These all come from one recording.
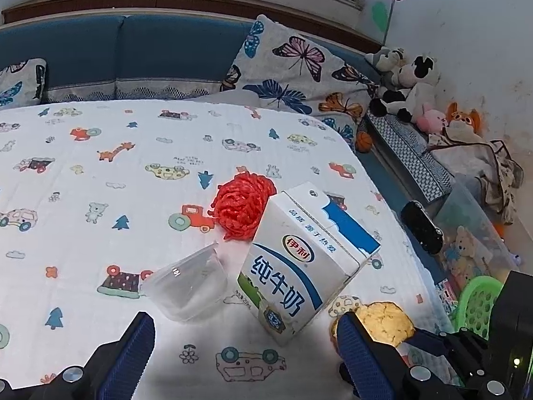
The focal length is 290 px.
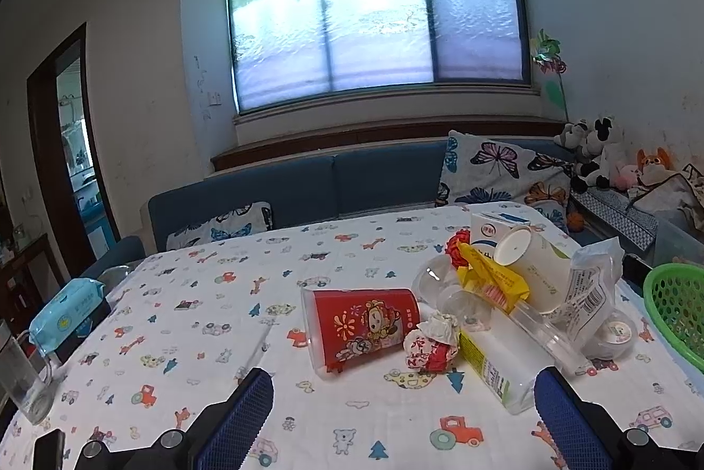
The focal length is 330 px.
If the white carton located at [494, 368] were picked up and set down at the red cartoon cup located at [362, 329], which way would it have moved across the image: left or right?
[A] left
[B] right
A
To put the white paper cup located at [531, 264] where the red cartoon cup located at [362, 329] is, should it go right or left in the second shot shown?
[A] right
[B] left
B
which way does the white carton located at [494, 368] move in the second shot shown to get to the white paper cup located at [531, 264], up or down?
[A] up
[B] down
A
